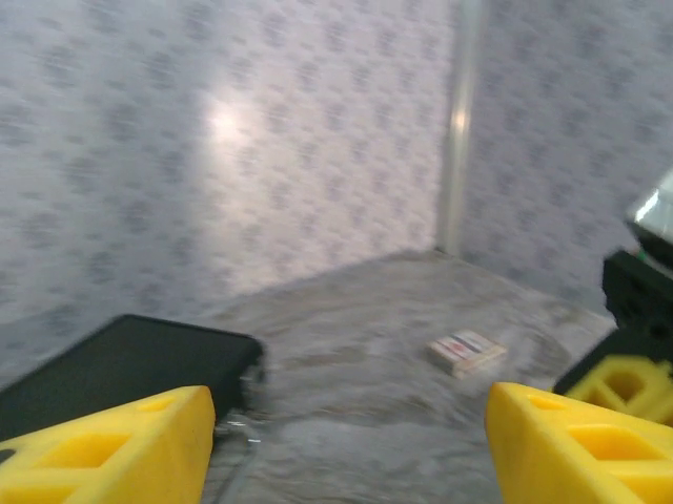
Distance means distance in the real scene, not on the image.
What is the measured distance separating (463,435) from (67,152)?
57.5 centimetres

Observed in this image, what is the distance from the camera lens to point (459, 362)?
510 mm

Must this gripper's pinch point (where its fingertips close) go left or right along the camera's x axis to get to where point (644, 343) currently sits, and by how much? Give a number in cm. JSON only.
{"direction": "right", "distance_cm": 10.8}

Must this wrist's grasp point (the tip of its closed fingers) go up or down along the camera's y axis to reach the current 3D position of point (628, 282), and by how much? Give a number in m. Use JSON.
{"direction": "up", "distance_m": 0.023}

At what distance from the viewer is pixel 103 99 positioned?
52.3 centimetres

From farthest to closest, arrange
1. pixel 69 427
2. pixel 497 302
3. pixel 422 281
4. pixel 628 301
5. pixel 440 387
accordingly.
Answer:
pixel 422 281
pixel 497 302
pixel 440 387
pixel 628 301
pixel 69 427

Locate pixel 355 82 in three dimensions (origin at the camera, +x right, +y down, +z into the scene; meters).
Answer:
(0.026, -0.308, 0.744)

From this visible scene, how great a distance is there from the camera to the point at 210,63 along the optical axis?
58.9 cm

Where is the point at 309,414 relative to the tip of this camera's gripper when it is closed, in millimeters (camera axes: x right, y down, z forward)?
(-36, 142, 358)

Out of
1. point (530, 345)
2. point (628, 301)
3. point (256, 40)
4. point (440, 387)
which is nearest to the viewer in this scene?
point (628, 301)

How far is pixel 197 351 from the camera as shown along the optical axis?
448mm

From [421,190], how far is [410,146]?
0.355 ft

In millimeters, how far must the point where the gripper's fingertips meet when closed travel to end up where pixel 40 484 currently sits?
56

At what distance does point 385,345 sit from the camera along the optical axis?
577 millimetres

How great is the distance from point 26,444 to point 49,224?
0.57 metres

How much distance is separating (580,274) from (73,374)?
809mm

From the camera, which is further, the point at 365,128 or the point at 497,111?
the point at 497,111

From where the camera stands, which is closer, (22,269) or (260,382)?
(260,382)

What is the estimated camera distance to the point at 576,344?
22.86 inches

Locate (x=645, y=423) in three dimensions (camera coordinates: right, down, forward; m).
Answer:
(0.052, 0.029, 0.070)

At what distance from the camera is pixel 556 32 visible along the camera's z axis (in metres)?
0.72

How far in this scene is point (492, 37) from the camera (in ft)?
2.67

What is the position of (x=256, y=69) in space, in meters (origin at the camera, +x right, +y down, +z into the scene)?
(-0.131, -0.281, 0.630)

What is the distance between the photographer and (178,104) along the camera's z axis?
1.894ft

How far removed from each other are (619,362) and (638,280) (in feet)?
0.11

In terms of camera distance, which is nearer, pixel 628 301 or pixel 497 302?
pixel 628 301

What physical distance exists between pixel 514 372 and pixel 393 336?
167 mm
